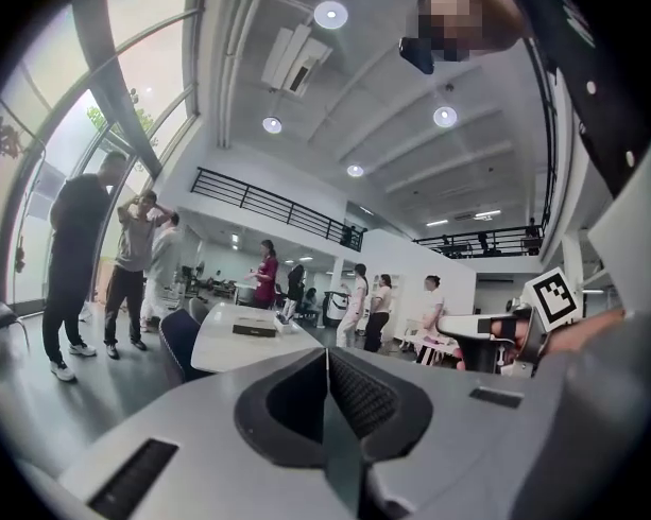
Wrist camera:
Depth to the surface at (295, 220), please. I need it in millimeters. 5304
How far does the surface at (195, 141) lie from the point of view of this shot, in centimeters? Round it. 285
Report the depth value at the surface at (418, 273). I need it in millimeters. 4078
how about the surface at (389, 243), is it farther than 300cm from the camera yes
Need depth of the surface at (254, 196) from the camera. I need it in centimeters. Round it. 465
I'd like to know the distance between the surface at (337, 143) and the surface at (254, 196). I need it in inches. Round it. 139
